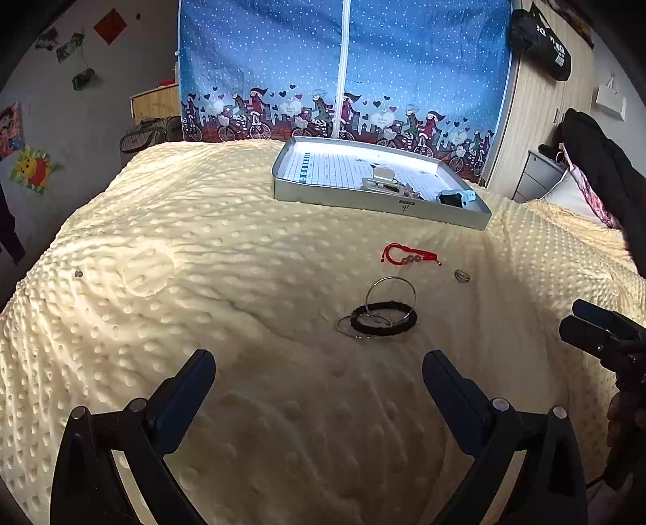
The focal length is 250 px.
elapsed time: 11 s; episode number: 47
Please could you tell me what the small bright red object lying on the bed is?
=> It looks like a red cord bracelet with some beads on it.
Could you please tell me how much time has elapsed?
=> The elapsed time is 11 seconds.
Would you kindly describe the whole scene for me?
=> This is a bedroom where a textured bed cover fills most of the view, with several pieces of jewellery and a shallow container resting on it. Behind the bed hangs a blue fabric printed with people on bicycles, and there are pale wooden furniture and wall decorations at the sides. Dark gripper parts reach in from the bottom of the picture.
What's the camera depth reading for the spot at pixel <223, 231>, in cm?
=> 23.7cm
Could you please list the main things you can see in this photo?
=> I can see a bed with a cream blanket, a shallow grey tray holding small items, some bracelets, patterned curtains, a black bag and dark gripper fingers.
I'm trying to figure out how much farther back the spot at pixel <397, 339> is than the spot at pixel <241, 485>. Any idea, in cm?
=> 9.6cm
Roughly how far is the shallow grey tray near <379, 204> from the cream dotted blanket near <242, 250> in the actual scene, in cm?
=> 20.1cm
